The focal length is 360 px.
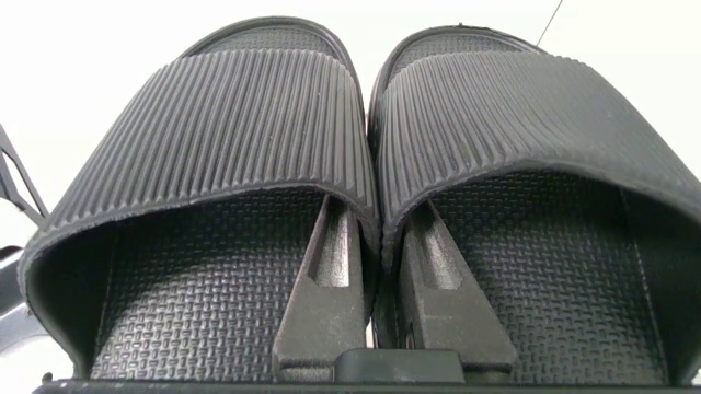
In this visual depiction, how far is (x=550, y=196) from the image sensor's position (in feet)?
0.39

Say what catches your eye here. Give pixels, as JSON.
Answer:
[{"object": "black slippers", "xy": [263, 142]}]

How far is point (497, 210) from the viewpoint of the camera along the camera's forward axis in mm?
109

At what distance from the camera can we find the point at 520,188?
0.387 feet
